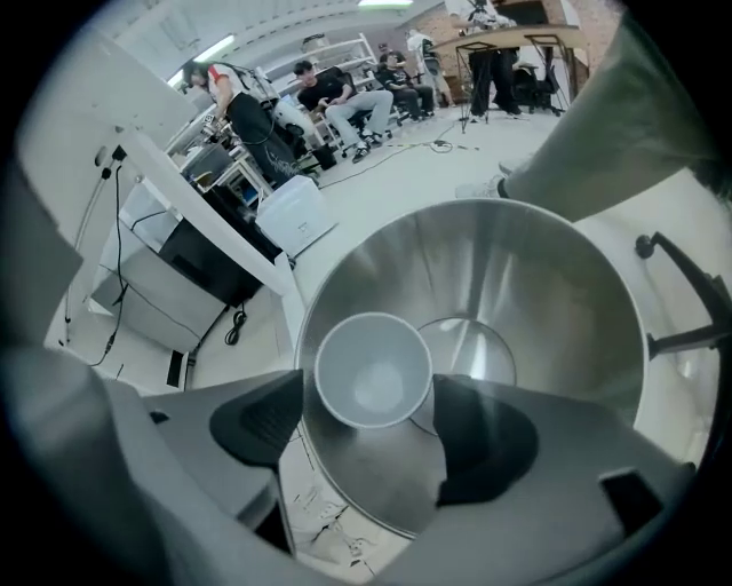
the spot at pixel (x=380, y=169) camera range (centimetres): 109.9
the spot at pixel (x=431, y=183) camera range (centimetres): 74.1
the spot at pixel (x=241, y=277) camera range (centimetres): 86.0
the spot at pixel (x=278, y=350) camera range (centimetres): 55.8
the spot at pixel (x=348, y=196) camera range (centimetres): 103.5
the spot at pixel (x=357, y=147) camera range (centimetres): 148.2
